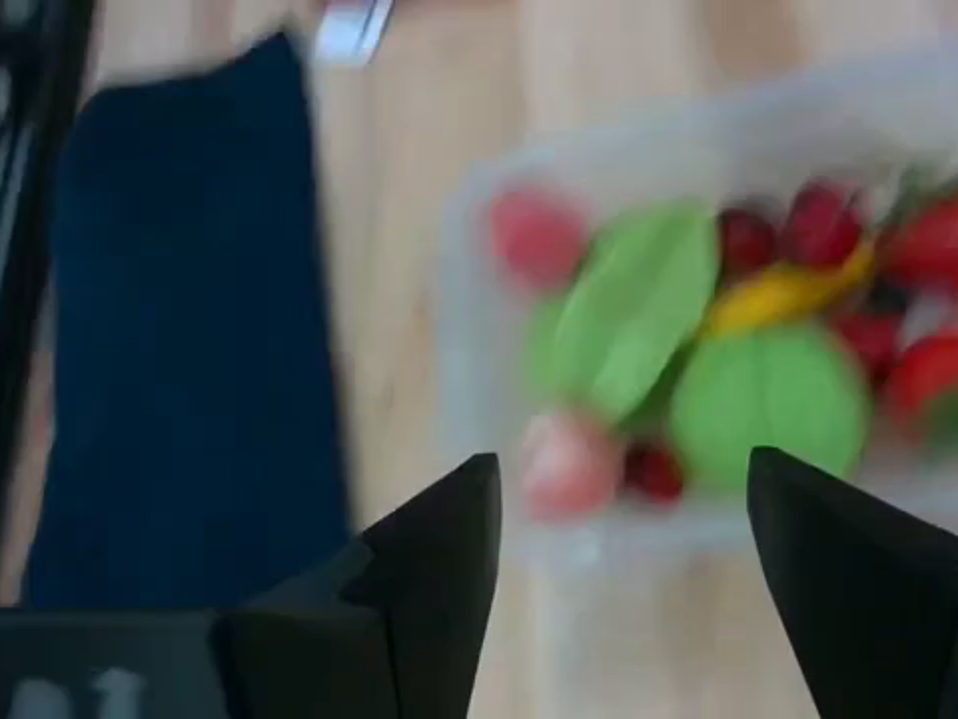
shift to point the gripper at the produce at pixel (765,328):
0.04 metres to the right and 0.01 metres up
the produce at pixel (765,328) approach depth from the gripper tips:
0.07 metres
